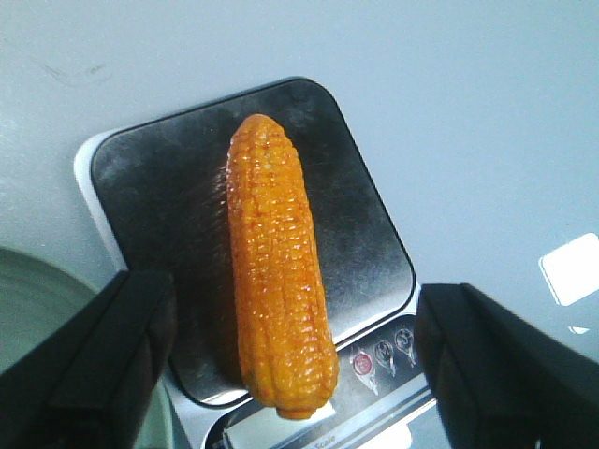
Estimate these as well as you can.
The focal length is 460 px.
Q1. Is the breadth of the corn at (x=287, y=355) smaller than 20mm? Answer in JSON.
A1. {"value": false}

Q2. quick check: the corn at (x=287, y=355) or the scale at (x=151, y=178) closer to cam? Answer in JSON.
A2. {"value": "corn"}

Q3. Tell me how long the corn at (x=287, y=355) is, end to end. (in mm) Answer in JSON.
A3. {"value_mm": 132}

Q4. How much is the distance from the scale at (x=151, y=178) to the corn at (x=287, y=355) (mm)? Answer in JSON.
A4. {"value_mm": 106}

